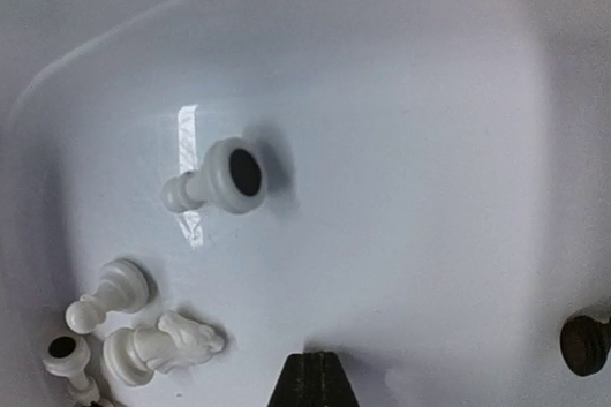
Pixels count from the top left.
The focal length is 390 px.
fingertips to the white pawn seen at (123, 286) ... 55 millimeters
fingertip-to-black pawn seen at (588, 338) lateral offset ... Right by 66 millimeters
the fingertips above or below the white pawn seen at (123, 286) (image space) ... Below
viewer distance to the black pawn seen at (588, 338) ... 70 millimeters
